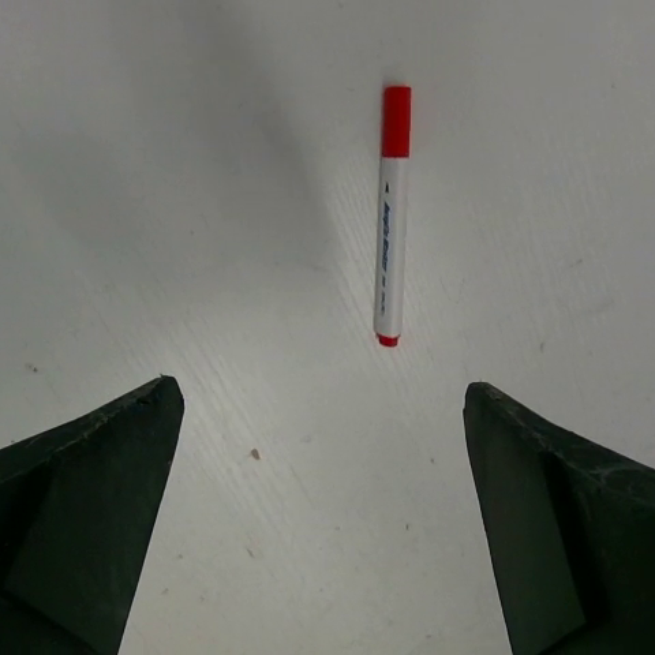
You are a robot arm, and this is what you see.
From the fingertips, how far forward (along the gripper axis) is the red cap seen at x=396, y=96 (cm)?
About 15.1 centimeters

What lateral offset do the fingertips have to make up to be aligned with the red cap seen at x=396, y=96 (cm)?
3.0 centimeters right

